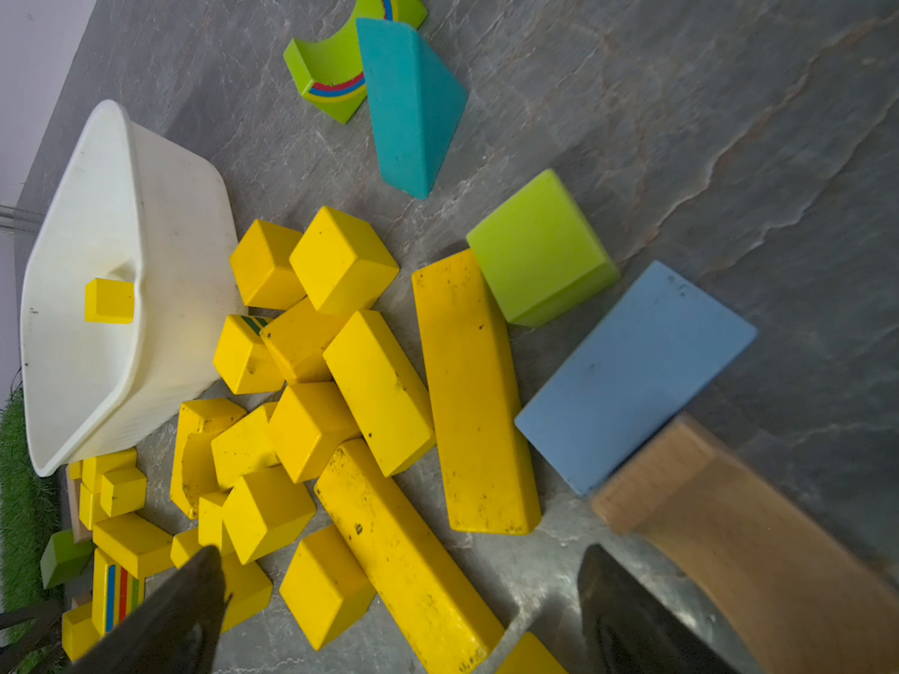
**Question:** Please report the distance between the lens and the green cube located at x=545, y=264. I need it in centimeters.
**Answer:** 11 centimeters

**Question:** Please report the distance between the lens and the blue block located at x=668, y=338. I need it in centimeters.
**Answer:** 10 centimeters

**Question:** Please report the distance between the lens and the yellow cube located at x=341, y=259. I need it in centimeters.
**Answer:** 16 centimeters

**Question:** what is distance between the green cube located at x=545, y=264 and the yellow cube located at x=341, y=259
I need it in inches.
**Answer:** 3 inches

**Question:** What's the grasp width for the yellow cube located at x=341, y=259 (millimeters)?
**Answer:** 39 millimeters

